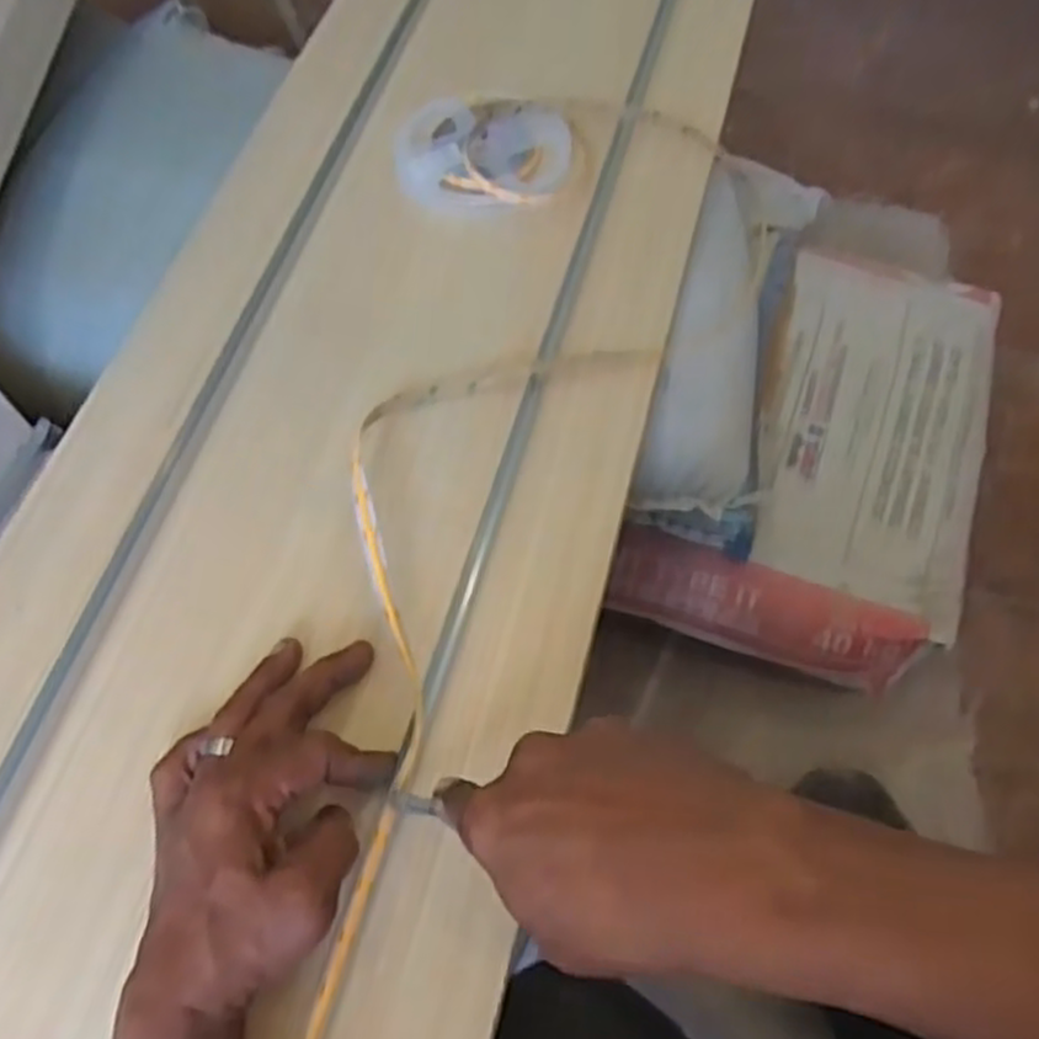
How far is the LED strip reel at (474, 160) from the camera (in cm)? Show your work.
Opposite edges: (395, 153), (574, 153)
Real size ≈ 12.7 cm
Size in pixels = 574 − 395 = 179 px
Focal length ≈ 890 px
Distance from the camera = focal length × real size / size in pixels = 890 × 12.7 / 179 = 63.1 cm
